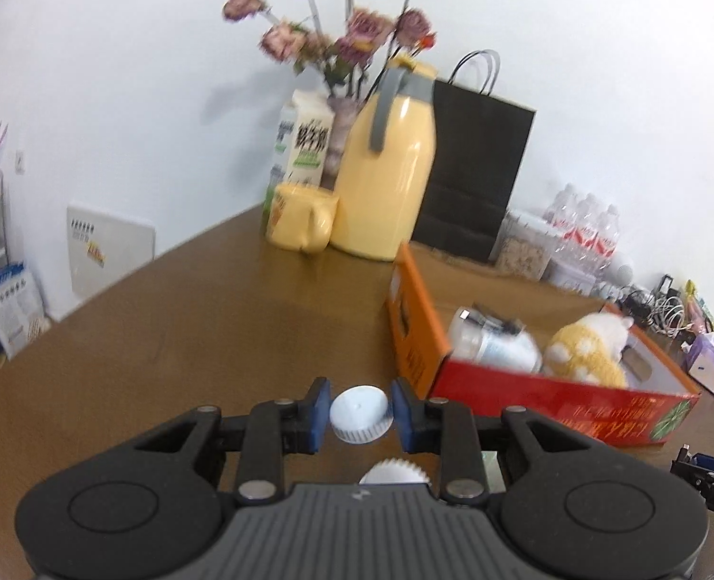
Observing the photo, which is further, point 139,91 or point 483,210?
point 139,91

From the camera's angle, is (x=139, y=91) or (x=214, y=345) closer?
(x=214, y=345)

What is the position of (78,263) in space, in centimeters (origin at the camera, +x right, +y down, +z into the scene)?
(-95.7, -9.7, 94.1)

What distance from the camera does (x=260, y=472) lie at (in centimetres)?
6.4

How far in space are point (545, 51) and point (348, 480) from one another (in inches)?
33.46

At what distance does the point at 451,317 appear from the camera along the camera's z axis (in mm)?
418

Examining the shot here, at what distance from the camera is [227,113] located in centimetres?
72.2

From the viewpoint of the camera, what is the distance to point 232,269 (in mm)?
394

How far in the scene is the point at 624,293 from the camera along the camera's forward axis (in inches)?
27.38

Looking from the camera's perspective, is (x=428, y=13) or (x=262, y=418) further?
(x=428, y=13)

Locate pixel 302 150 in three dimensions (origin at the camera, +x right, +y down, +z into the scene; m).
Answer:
(-0.092, -0.237, 0.565)

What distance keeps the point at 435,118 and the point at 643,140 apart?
54.7cm

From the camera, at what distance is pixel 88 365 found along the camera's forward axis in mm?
201

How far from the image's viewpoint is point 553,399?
207 millimetres

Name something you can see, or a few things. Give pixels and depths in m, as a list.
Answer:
- white cap [360, 416]: 0.133 m

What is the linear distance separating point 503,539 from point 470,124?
0.659m

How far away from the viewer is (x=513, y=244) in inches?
24.60

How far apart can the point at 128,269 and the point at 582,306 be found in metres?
1.126
